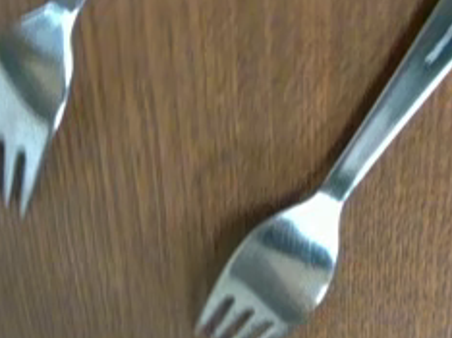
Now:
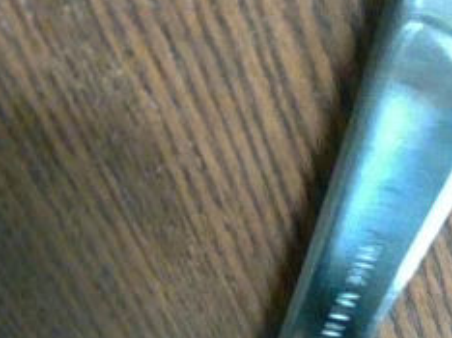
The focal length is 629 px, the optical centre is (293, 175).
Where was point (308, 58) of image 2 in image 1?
out of view
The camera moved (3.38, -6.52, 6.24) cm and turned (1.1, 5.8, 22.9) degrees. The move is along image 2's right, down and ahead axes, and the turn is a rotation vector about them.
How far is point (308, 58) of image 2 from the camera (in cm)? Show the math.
Same point in image 1: out of view, so can't triangulate
Depth ≈ 7.7 cm
